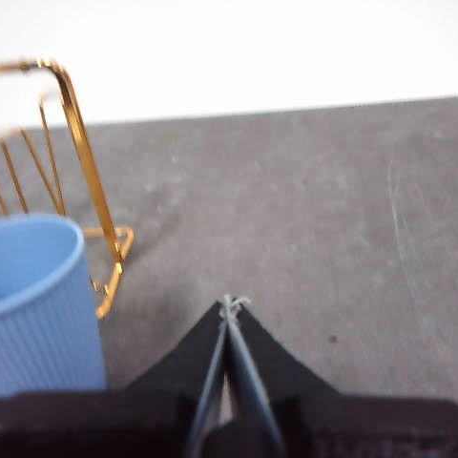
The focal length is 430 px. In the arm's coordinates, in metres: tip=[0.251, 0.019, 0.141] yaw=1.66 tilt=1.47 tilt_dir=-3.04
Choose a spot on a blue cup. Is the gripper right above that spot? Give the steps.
Blue cup: pixel (5, 336)
Spot straight below the gripper: below the image
Offset right in the image ≈ -0.100 m
Offset up in the image ≈ 0.038 m
Image right, in the arm's axes = (cos(yaw), sin(yaw)) = (cos(1.66), sin(1.66)) = (-0.089, 0.996)
Image up, in the arm's axes = (-sin(yaw), cos(yaw)) = (-0.996, -0.089)
Move = offset right · image right + offset up · image up = -0.100 · (-0.089, 0.996) + 0.038 · (-0.996, -0.089) = (-0.029, -0.103) m
Target = tip + move = (0.251, 0.019) + (-0.029, -0.103) = (0.222, -0.084) m
Length of the move = √((-0.029)² + (-0.103)²) = 0.107 m
Lined up (within 0.02 m)? 0.107 ≥ 0.02, so no
